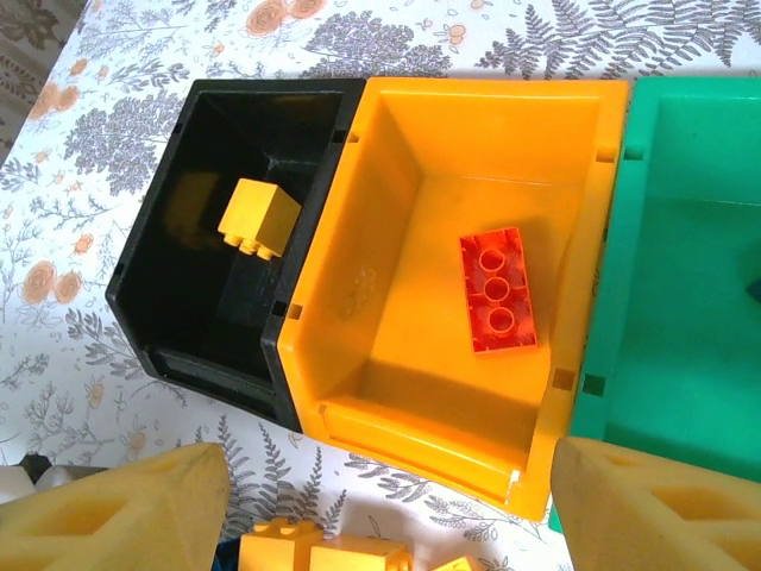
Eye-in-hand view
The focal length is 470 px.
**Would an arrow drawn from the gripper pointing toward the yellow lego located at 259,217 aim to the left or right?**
Left

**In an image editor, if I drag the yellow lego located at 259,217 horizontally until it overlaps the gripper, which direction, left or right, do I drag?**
Right

